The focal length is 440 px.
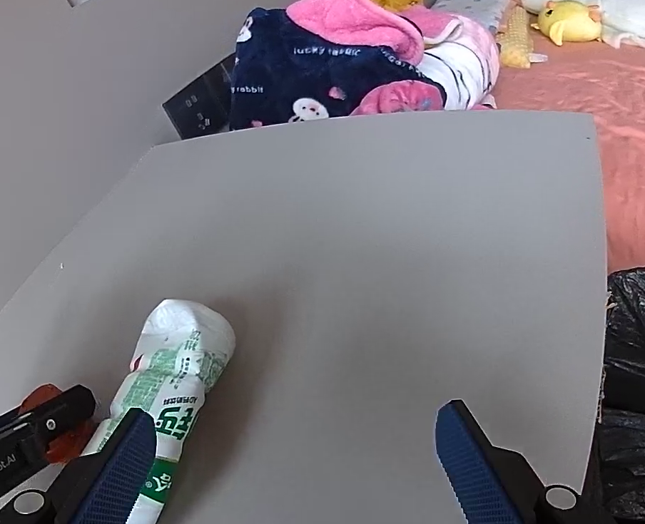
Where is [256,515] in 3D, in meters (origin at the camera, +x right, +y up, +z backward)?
(-0.025, -0.099, -0.150)

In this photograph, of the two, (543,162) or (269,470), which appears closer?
(269,470)

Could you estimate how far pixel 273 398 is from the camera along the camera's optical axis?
0.624ft

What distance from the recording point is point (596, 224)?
19.9cm

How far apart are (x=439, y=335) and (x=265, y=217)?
159 millimetres

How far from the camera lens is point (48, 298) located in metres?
0.341

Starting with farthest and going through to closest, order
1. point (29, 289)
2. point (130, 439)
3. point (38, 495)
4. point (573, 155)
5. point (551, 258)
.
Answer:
point (29, 289) → point (573, 155) → point (551, 258) → point (130, 439) → point (38, 495)

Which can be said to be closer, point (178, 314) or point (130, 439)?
point (130, 439)

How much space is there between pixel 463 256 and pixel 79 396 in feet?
0.684

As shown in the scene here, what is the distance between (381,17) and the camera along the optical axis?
1.547 ft

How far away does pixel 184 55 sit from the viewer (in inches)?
21.54

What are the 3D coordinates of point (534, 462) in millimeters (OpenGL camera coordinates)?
(77, -70, -132)

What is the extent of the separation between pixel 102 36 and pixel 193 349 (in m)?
0.462

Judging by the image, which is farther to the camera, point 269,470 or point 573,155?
point 573,155

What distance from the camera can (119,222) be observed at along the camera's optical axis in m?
0.390

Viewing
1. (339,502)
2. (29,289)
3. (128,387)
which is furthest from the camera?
(29,289)

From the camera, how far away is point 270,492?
15.6 centimetres

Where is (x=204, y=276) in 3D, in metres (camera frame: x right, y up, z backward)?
(-0.076, -0.009, -0.275)

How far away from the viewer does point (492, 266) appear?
0.671 feet

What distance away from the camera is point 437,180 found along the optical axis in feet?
0.878

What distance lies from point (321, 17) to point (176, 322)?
19.04 inches

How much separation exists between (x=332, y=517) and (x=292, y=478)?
24 millimetres

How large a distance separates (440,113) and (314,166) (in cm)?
11.1
